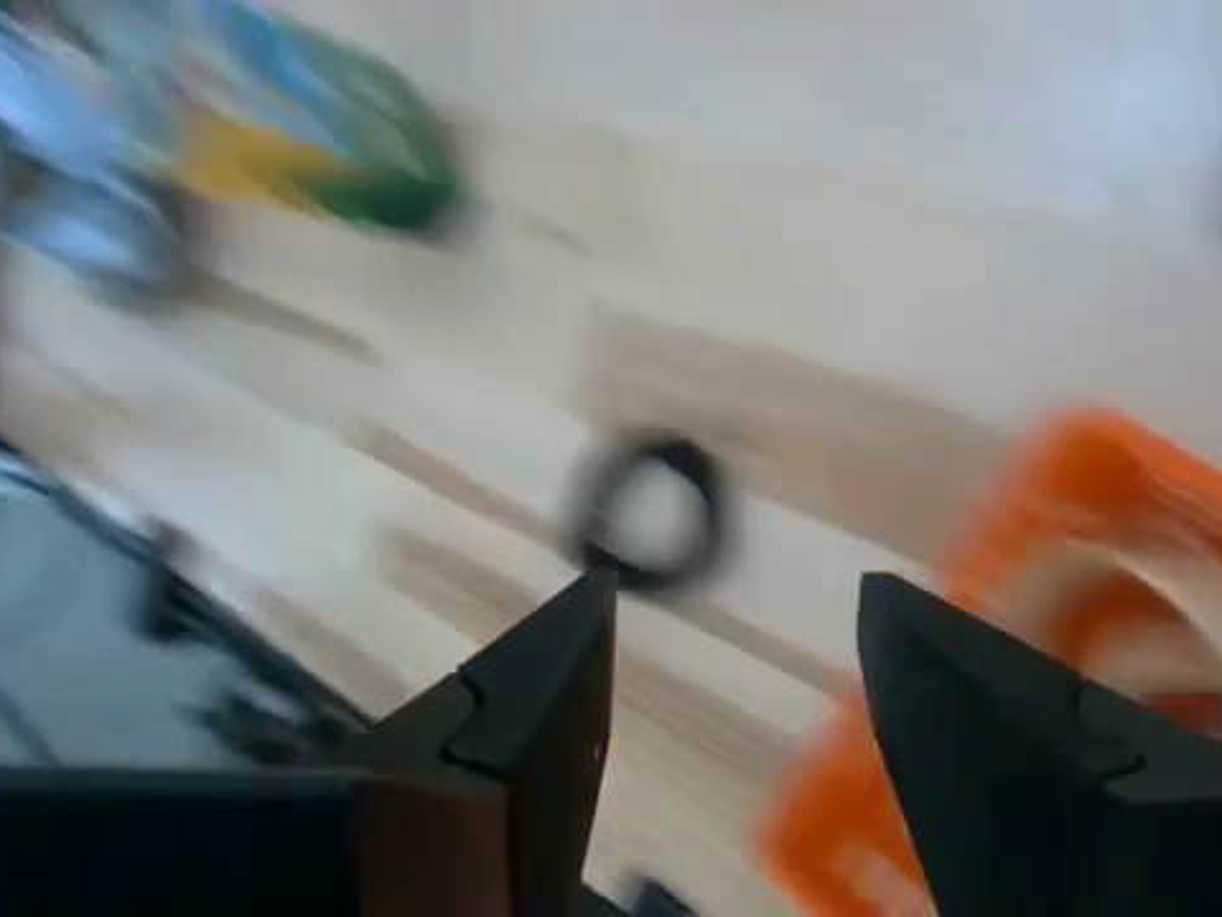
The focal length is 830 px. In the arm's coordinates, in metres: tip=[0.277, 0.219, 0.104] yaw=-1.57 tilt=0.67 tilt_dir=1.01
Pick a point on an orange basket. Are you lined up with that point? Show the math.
Orange basket: pixel (1103, 480)
Going straight down, the gripper lands at: (965, 529)
Offset right in the picture ≈ 0.036 m
Offset up in the picture ≈ 0.014 m
Picture right, in the arm's axes = (cos(yaw), sin(yaw)) = (cos(-1.57), sin(-1.57)) = (0.001, -1.000)
Picture up, in the arm's axes = (-sin(yaw), cos(yaw)) = (1.000, 0.001)
Move = offset right × picture right + offset up × picture up = 0.036 × (0.001, -1.000) + 0.014 × (1.000, 0.001) = (0.014, -0.036) m
Target = tip + move = (0.277, 0.219) + (0.014, -0.036) = (0.291, 0.183) m
Distance to move = √(0.014² + (-0.036)²) = 0.039 m
Lined up (within 0.02 m)? 0.039 ≥ 0.02, so no
